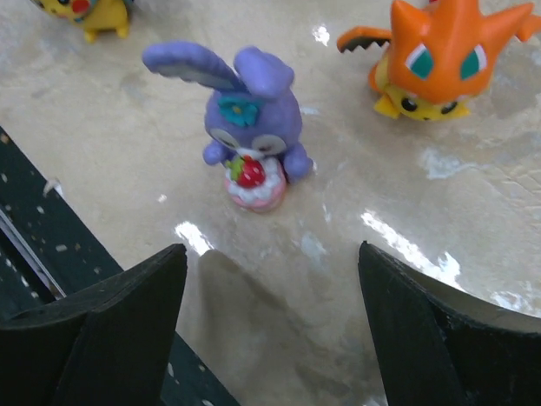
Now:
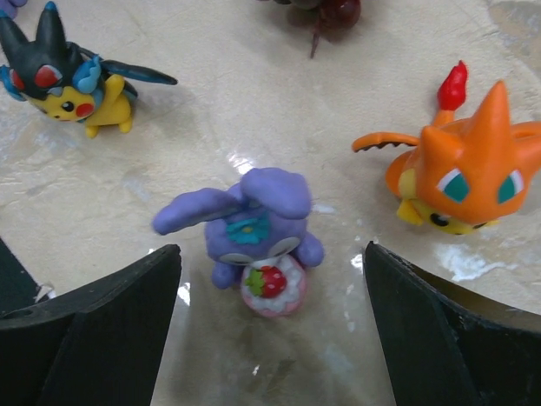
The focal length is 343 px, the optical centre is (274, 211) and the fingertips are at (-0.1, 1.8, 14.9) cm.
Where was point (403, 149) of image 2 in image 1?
[385, 47]
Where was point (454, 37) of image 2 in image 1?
out of view
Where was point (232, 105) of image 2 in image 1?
[226, 11]
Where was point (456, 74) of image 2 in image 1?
out of view
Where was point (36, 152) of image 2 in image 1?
[38, 57]
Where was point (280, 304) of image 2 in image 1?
[250, 197]
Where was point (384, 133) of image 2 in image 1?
[365, 27]
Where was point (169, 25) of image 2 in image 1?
out of view
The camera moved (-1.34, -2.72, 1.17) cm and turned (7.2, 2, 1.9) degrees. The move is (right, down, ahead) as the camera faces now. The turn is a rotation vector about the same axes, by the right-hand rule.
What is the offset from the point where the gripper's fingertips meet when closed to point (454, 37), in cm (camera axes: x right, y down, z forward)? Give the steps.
In image 1: out of view, so can't triangulate
Depth ≈ 18.0 cm
Right of the camera ≈ 9.6 cm
Down from the camera ≈ -9.2 cm
Offset = (right, down, depth) - fingertips = (9.6, -9.2, 18.0) - (-0.1, 1.8, 14.9) = (9.7, -11.0, 3.1) cm
Between the fingers? no
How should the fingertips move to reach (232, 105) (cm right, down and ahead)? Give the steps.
In image 1: (226, 11)
Lens distortion: small
Corrected for the turn = (226, 11) rotated by (-7.2, -2, -1.9) degrees = (211, 66)
Shift in y = 66 - 105 = -39 px
Pixels from centre = 66 - 211 = -145 px
Depth = (focal length × move down - pixels from centre × move ahead) / shift = (343 × (-2.72) - (-145) × 1.17) / (-39) = (-932.96 - (-169.65)) / (-39) = -763.31 / (-39) = 19.6 cm
Right of the camera = (x - centre x) × depth / focal length = (232 - 274) × 19.6 / 343 = -2.4 cm
Down from the camera = (y - centre y) × depth / focal length = (105 - 211) × 19.6 / 343 = -6.1 cm
Offset = (right, down, depth) - fingertips = (-2.4, -6.1, 19.6) - (-0.1, 1.8, 14.9) = (-2.3, -7.9, 4.7) cm
Between the fingers? no
